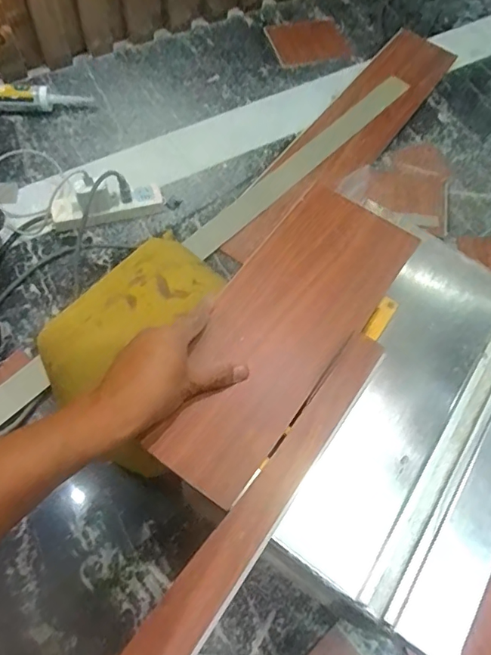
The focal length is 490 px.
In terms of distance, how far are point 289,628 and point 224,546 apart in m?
0.30

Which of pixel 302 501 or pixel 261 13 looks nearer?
pixel 302 501

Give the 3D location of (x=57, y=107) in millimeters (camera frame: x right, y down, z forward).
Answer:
(-372, -437, 968)

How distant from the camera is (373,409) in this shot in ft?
1.59

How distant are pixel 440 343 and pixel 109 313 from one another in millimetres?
361

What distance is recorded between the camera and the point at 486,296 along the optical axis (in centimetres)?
55.3

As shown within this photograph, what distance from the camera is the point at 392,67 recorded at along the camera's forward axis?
3.560ft

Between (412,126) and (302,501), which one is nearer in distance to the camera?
(302,501)

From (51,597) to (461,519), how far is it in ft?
1.67

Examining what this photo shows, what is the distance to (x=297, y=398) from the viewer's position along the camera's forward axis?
1.578 ft

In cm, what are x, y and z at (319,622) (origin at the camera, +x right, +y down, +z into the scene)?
(9.6, 38.2, 63.4)

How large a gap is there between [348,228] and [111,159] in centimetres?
56.4

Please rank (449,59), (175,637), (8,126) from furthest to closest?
1. (449,59)
2. (8,126)
3. (175,637)

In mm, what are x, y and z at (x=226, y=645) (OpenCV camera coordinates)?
(-23, 401, 616)

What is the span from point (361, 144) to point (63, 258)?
24.67 inches

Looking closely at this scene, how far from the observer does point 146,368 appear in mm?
430

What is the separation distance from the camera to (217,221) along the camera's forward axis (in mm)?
895

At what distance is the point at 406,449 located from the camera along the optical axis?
0.47m

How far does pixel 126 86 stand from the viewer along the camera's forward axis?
1019 millimetres

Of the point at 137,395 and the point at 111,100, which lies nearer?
the point at 137,395

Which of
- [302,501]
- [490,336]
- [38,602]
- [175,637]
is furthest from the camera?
[38,602]

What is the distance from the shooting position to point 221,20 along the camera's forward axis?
3.621 feet

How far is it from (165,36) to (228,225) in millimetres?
507
